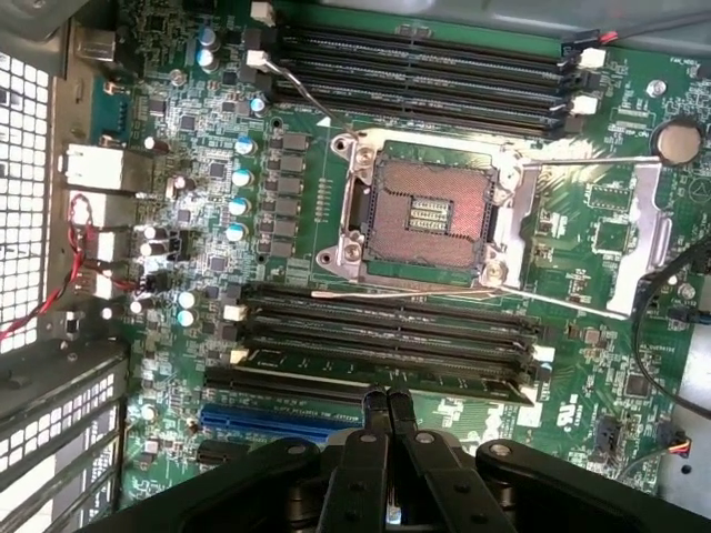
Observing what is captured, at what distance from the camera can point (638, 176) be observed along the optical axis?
0.161 meters

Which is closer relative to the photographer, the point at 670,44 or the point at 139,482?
the point at 670,44

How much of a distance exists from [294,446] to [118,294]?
0.156m

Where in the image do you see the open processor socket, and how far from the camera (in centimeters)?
(428, 212), 21.4 centimeters

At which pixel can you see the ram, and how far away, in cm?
(390, 374), 20.8 cm

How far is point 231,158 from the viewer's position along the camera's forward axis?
0.701ft

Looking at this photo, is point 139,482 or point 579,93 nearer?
point 579,93

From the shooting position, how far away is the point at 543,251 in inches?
8.51

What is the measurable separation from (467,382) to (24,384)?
188 mm

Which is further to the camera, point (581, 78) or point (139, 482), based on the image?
point (139, 482)

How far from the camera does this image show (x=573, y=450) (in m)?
0.227

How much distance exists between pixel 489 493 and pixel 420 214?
0.151 meters

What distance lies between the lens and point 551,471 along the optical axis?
0.091 metres

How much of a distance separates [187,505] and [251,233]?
0.154 meters

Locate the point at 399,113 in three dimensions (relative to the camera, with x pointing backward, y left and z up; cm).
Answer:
(-20.7, -2.1, 7.5)

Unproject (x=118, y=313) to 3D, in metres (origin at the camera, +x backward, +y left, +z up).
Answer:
(-0.218, 0.119, -0.021)

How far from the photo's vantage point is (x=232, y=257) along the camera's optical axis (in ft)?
0.720

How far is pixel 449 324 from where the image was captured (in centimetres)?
22.0

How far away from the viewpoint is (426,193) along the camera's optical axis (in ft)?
0.697
